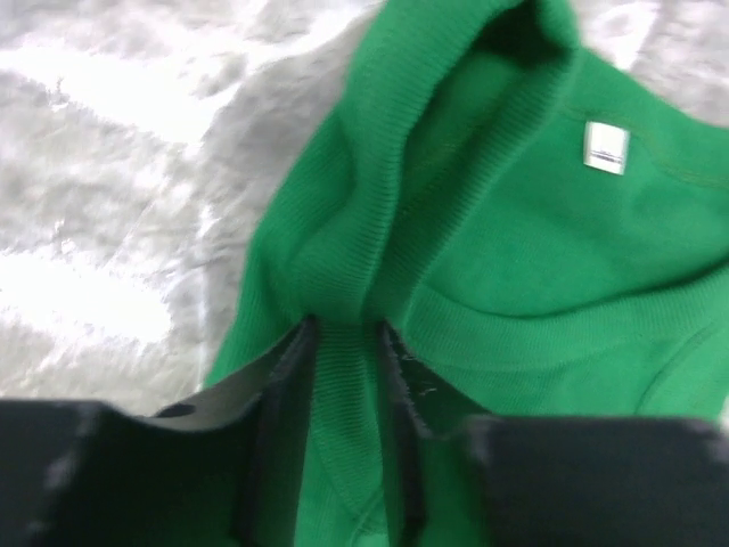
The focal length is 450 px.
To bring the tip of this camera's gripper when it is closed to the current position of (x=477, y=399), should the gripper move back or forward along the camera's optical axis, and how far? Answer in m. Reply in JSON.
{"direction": "forward", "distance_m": 0.040}

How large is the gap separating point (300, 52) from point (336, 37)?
0.01m

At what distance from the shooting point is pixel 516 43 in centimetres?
14.4

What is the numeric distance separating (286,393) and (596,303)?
14.8cm

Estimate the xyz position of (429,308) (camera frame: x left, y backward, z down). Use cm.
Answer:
(-2.6, -17.2, 1.2)

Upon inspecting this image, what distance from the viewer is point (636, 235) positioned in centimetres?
17.8

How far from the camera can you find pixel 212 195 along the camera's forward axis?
0.451ft

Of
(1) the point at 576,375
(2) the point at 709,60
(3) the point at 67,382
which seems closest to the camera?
(3) the point at 67,382

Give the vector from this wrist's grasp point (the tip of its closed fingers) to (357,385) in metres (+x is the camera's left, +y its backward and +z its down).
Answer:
(-0.004, -0.020, 0.024)

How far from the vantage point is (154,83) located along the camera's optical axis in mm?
126

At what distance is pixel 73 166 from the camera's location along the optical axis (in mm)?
127

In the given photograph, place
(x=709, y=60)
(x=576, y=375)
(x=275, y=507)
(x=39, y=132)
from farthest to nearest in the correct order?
(x=576, y=375) > (x=709, y=60) > (x=39, y=132) > (x=275, y=507)

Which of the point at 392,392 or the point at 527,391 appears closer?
the point at 392,392

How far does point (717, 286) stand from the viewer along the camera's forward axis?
189 millimetres

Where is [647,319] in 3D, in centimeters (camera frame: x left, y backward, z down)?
(-12.4, -19.2, 1.9)

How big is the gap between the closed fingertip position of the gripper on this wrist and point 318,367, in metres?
0.02

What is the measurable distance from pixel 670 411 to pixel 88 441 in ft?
0.84

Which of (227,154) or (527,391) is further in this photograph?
(527,391)

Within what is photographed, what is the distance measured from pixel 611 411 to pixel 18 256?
244 millimetres

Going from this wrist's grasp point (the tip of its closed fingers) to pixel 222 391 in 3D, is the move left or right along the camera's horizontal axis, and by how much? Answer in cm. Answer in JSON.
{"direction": "left", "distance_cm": 2.1}

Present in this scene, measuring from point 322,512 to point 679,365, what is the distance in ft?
0.58

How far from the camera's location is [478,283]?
175mm

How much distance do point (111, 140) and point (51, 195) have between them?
2.3 centimetres

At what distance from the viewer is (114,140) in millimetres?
127

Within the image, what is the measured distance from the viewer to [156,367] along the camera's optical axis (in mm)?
148

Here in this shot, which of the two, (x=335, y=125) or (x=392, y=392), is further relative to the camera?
(x=335, y=125)

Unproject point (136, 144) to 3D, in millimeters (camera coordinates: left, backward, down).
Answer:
(66, -129, -39)
